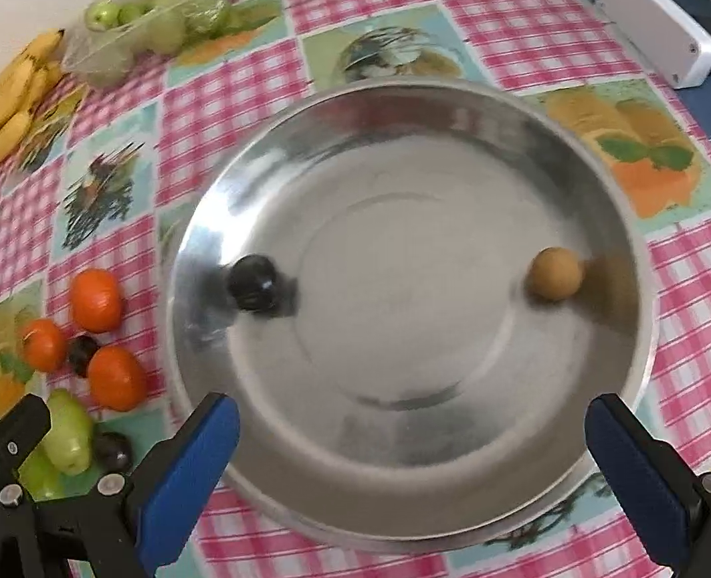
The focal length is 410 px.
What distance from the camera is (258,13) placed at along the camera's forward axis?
318 millimetres

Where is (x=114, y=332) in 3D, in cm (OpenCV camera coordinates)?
(-15.7, 2.9, 23.2)

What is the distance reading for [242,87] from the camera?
0.276 m

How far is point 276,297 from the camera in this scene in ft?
0.662

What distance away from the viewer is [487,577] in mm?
145

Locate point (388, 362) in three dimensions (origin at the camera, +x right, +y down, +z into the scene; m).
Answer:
(0.015, 0.035, 0.191)

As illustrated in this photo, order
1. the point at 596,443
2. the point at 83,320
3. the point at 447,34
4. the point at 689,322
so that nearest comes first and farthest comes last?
the point at 596,443 → the point at 689,322 → the point at 83,320 → the point at 447,34

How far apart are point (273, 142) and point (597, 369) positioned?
0.664 feet

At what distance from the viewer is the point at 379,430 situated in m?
0.182

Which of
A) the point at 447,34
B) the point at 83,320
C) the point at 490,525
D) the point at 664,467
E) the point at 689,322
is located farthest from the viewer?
the point at 447,34

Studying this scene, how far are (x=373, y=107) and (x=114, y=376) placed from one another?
0.675ft

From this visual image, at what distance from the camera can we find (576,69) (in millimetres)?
227

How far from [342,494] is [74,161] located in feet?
1.159

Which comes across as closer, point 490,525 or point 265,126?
point 490,525

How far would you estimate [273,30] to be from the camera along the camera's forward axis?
293 mm

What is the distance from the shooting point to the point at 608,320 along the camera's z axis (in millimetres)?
161

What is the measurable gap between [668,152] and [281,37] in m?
0.303

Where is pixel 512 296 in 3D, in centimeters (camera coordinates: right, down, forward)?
(7.6, 0.4, 18.9)

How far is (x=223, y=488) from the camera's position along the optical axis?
7.31 inches

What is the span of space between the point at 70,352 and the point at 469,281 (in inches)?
9.57

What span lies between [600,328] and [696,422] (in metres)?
0.077

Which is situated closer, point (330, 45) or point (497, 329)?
point (497, 329)

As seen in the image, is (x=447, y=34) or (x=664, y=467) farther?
(x=447, y=34)
